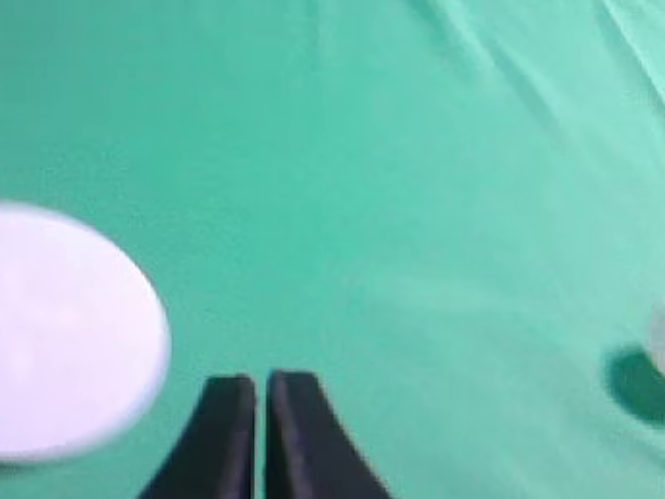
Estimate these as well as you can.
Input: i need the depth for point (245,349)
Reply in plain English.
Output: Its depth is about 37.8 centimeters.
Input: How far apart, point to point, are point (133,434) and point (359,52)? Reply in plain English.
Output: It comes to 31.2 centimeters.
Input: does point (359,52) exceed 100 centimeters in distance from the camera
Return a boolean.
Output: False
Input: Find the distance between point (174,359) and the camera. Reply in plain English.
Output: It's about 36.6 centimeters away.
